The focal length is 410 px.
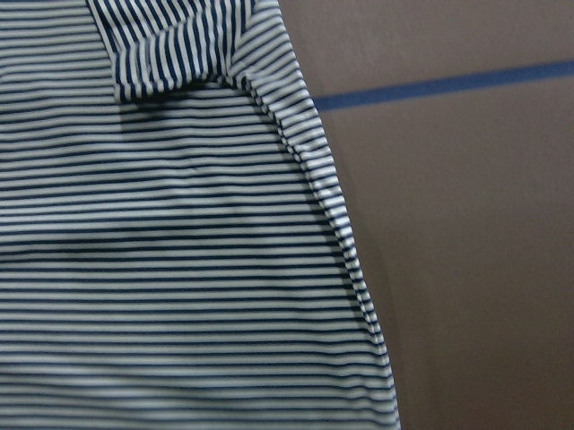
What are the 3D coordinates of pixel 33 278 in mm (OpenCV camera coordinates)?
(-155, 39, 252)

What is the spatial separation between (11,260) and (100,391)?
0.316 ft

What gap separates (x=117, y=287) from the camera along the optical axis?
0.820 feet

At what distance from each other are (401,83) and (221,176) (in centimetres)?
12.3

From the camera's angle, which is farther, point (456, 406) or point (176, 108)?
point (176, 108)

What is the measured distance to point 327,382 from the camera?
9.23 inches

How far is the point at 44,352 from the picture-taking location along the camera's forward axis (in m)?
0.247

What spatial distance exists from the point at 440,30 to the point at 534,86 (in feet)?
0.214

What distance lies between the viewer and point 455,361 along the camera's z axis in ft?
0.768

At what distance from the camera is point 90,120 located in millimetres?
257

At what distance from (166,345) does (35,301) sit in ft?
0.278

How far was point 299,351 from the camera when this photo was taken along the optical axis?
23.8cm

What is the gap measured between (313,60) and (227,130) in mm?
69

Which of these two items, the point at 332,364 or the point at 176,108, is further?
the point at 176,108

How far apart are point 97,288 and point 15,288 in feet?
0.166

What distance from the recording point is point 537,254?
9.40 inches

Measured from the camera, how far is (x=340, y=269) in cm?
24.0

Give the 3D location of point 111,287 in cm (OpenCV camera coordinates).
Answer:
(-10.6, 4.4, 25.0)

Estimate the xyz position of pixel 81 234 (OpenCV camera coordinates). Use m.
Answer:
(-0.125, 0.012, 0.250)

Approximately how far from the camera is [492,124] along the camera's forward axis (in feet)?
0.813
